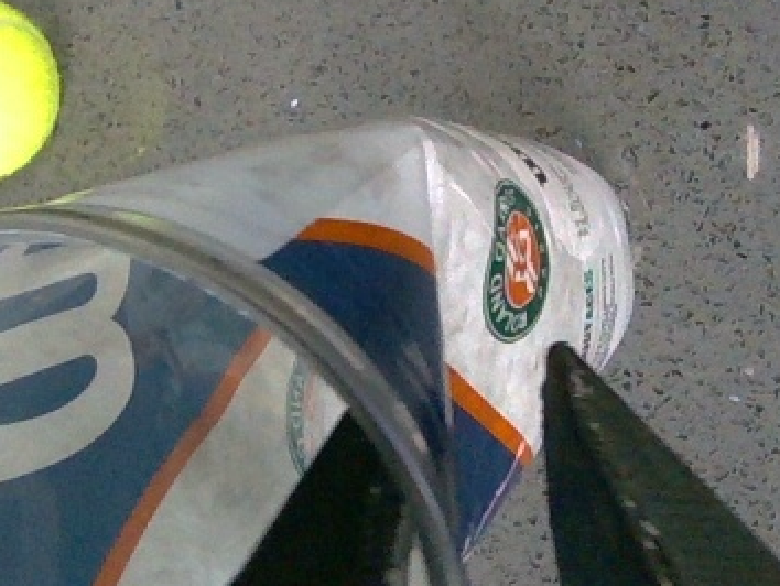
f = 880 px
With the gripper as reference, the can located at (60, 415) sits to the left.
